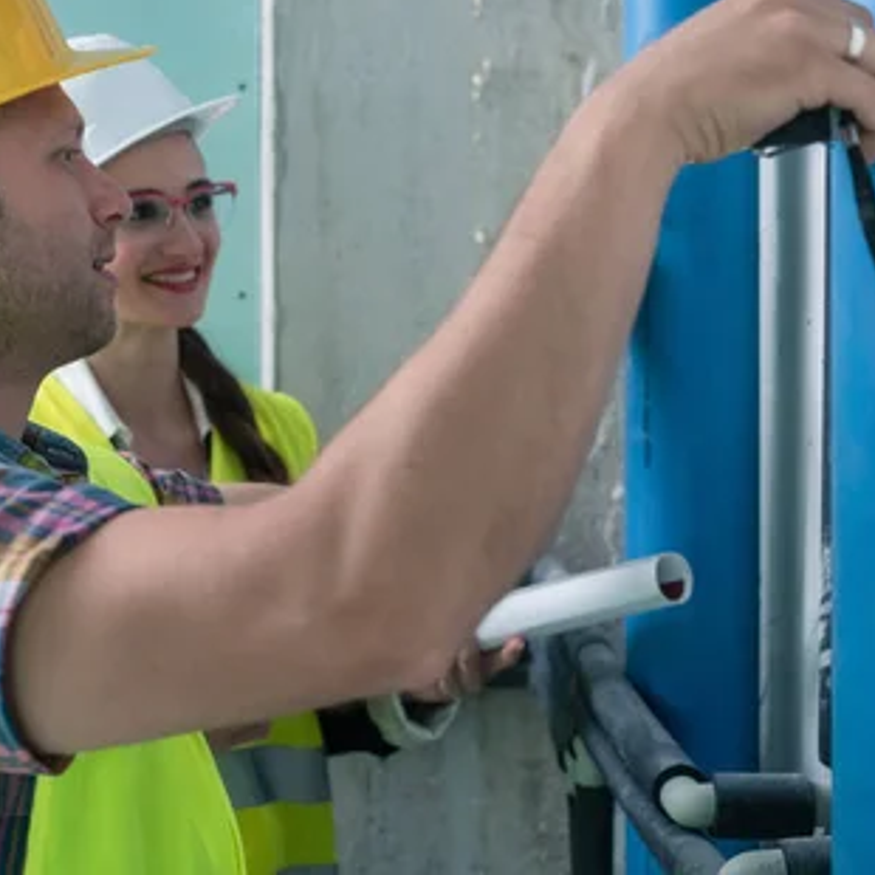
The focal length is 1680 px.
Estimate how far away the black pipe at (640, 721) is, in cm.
124.7
